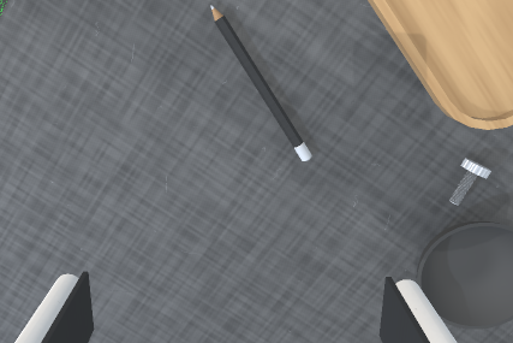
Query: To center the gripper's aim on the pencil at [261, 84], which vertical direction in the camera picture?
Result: up
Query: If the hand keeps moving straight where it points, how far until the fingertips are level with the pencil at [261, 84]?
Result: 0.226 metres
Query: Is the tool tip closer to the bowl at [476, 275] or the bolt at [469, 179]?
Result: the bolt
